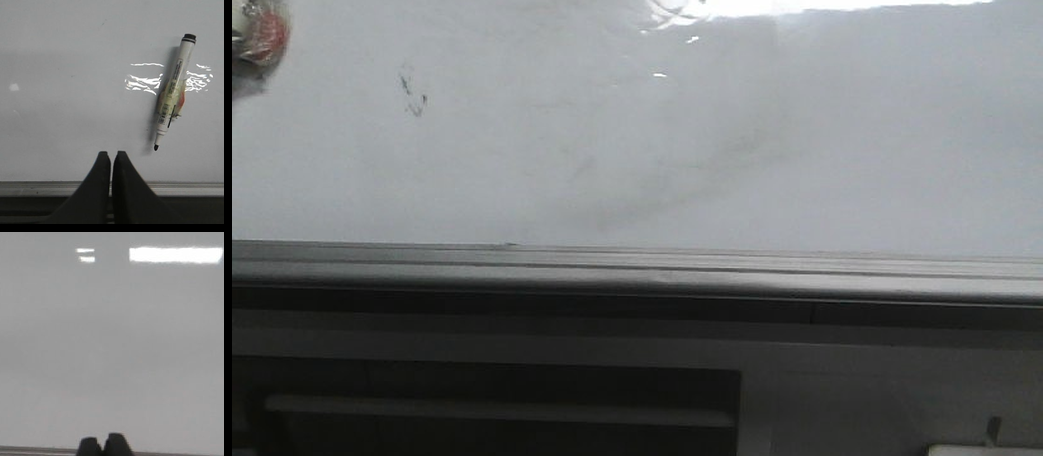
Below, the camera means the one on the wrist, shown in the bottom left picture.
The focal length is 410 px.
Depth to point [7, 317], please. The depth is 249 mm.
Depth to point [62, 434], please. The depth is 271 mm.
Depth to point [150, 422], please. The depth is 268 mm.
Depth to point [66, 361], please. The depth is 257 mm.
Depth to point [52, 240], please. The depth is 235 mm.
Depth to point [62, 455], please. The depth is 272 mm.
